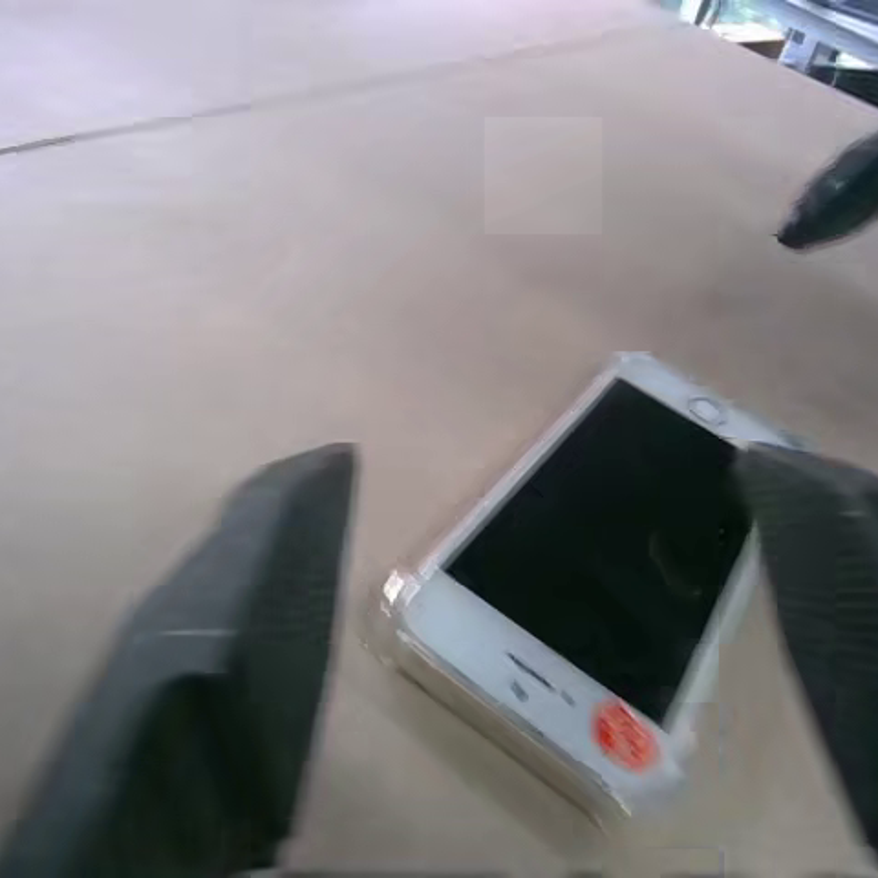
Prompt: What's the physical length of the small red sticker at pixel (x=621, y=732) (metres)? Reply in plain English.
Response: At full length, the small red sticker at pixel (x=621, y=732) measures close to 0.013 metres.

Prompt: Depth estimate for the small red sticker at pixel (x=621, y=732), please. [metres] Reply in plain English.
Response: The distance from the camera to the small red sticker at pixel (x=621, y=732) is 0.124 metres.

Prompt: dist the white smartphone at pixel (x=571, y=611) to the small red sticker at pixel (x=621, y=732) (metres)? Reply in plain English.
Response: The distance of the white smartphone at pixel (x=571, y=611) from the small red sticker at pixel (x=621, y=732) is about 0.024 metres.

